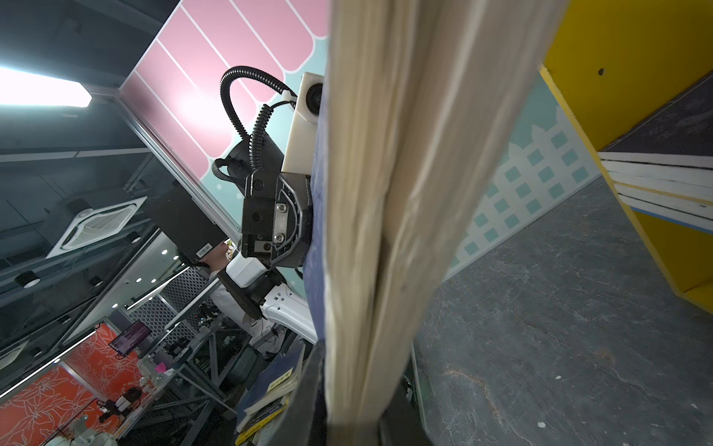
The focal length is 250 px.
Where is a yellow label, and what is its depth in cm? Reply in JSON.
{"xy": [288, 374], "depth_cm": 70.6}
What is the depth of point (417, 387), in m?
0.451
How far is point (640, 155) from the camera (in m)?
0.215
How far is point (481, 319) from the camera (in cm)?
46.9
